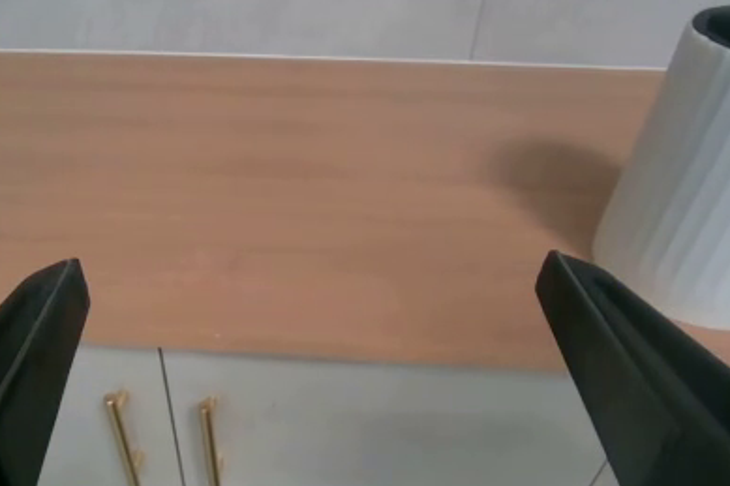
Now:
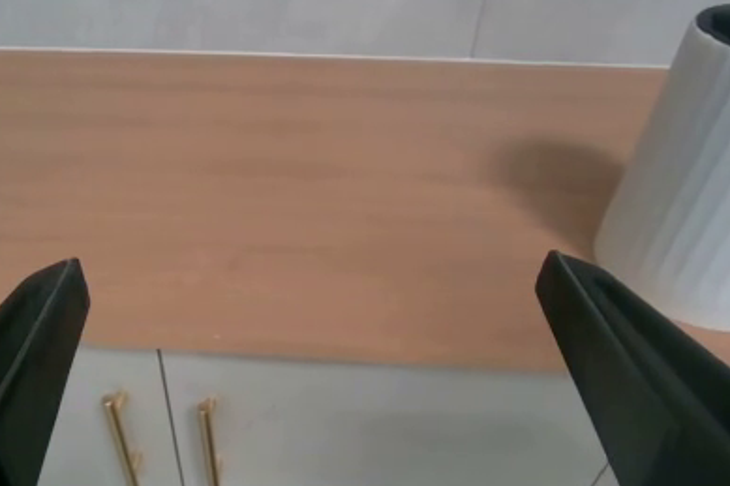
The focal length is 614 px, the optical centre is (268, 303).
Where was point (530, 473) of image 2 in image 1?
[529, 472]
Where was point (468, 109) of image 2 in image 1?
[467, 111]
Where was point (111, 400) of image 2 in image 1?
[113, 399]
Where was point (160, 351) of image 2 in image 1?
[161, 350]
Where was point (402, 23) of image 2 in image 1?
[402, 25]
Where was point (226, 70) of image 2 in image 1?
[226, 72]
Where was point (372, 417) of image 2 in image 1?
[372, 416]
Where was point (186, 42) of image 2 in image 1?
[187, 44]
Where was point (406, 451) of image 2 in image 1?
[406, 450]
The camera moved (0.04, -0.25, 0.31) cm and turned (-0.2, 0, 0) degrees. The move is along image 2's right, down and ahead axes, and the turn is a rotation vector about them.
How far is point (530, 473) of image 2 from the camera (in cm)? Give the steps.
In image 1: (529, 472)
Lens distortion: small
With the camera's turn undone = (529, 472) rotated by (0.2, 0, 0) degrees = (529, 470)
Shift in y = 470 - 473 = -3 px, too small to triangulate
Depth ≈ 56.5 cm
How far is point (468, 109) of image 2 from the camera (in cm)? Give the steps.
In image 1: (467, 111)
Lens distortion: small
With the camera's turn undone = (467, 111) rotated by (0.2, 0, 0) degrees = (467, 109)
Shift in x = 467 - 468 = -1 px, too small to triangulate
Depth ≈ 75.9 cm
